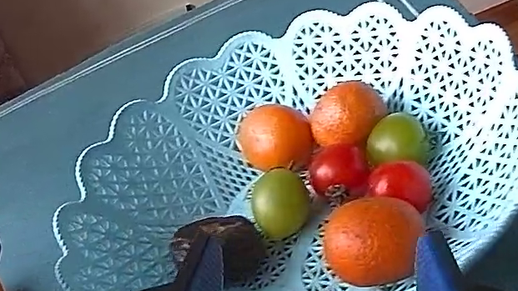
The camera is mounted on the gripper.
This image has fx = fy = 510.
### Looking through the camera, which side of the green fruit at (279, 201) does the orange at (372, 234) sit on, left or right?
right

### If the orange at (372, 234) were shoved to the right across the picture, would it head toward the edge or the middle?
the edge

